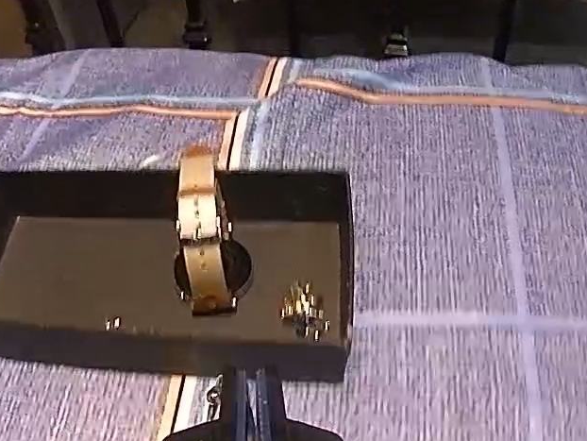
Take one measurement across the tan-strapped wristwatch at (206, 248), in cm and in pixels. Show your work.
Actual span ≈ 8.3 cm
Opposite edges: (190, 146), (217, 313)
Span in the image = √((217 - 190)² + (313 - 146)²) = 169 px
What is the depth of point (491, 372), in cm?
24.3
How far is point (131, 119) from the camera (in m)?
0.375
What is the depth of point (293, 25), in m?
0.598
